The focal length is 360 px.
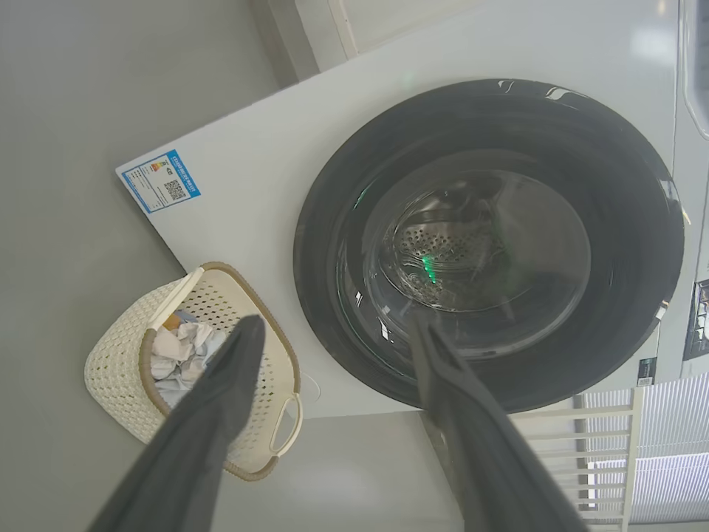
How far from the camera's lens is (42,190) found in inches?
16.82

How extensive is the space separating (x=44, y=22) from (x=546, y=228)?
73.1cm

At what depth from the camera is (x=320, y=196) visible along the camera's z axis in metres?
0.437

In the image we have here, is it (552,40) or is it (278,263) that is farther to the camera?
(278,263)

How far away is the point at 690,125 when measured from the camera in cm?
36.4

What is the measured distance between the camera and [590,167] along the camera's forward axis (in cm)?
38.3

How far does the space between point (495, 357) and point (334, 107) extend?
42.2 cm

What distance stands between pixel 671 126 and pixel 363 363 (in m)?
0.474

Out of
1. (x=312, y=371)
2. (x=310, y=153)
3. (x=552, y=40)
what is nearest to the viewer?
(x=552, y=40)

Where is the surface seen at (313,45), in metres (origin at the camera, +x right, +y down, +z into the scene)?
(-0.105, -0.567, 0.917)

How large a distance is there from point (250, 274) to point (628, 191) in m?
0.495

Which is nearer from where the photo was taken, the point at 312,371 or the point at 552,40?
the point at 552,40

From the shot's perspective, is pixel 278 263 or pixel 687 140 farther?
pixel 278 263

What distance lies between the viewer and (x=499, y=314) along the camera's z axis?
0.562 metres

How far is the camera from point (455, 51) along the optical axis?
1.171 ft

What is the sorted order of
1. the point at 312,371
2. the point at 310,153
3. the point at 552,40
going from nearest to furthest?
the point at 552,40
the point at 310,153
the point at 312,371

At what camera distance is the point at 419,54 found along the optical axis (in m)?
0.364

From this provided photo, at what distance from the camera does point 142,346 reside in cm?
38.1

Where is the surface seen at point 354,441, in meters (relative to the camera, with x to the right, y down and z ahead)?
(-0.002, 0.522, 1.095)

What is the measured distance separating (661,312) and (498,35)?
38.2 centimetres

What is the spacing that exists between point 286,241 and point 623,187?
409 mm

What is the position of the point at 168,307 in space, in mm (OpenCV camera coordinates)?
(-211, 48, 410)

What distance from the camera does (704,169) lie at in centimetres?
38.7
